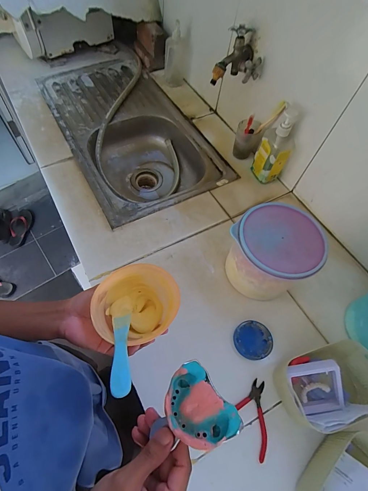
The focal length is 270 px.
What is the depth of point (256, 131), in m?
0.71
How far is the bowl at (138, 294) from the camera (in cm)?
40.8
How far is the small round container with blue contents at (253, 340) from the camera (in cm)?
56.1
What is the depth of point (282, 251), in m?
0.50
